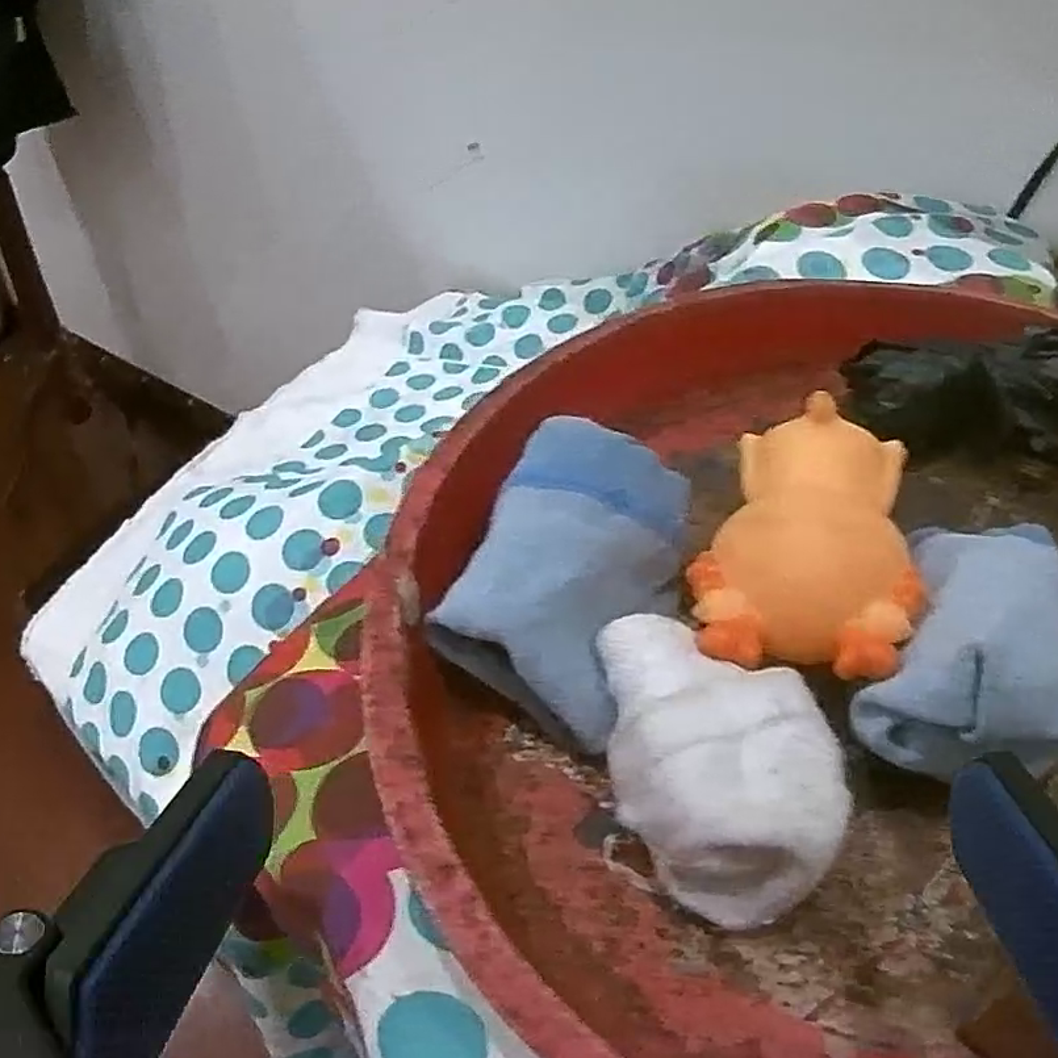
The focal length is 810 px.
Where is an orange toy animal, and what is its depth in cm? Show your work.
Location: (812, 552)
Endpoints: (735, 509), (922, 584)
Size in the image = √((922 − 735)² + (584 − 509)²) = 201 px
True size ≈ 5.0 cm
Distance = focal length × true size / size in the image = 810 × 5.0 / 201 = 20.1 cm
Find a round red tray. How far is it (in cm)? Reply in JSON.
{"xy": [614, 1012], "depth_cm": 14.4}
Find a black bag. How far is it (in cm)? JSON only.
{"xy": [996, 389], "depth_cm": 25.8}
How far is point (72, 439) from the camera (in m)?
1.319
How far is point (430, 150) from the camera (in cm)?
67.5
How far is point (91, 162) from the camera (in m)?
1.100
